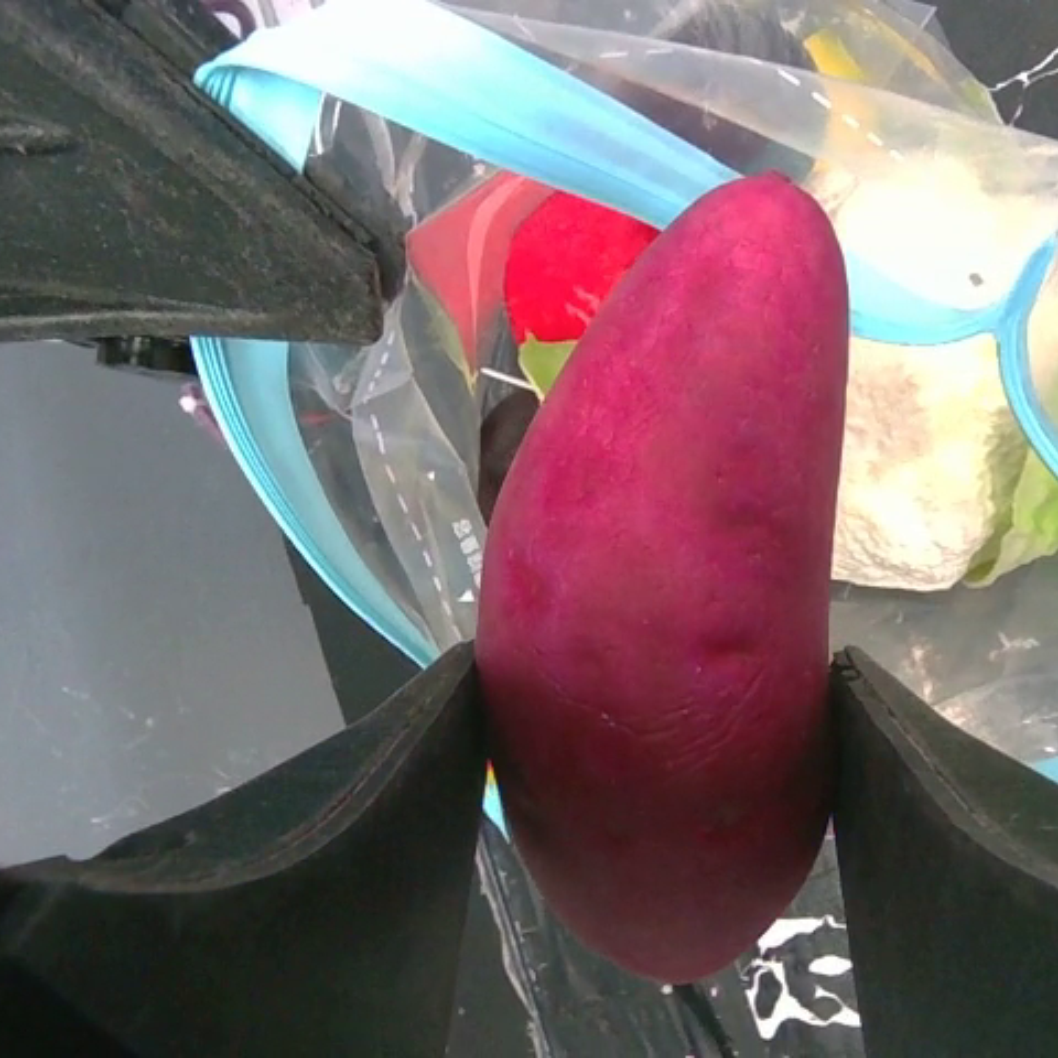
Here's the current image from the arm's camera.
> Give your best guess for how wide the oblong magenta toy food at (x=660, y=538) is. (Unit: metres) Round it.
It measures about 0.04 metres.
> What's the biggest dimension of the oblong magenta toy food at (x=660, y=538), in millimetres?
I'd say 100 millimetres.
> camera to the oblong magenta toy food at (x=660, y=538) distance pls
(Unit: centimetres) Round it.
Approximately 11 centimetres.
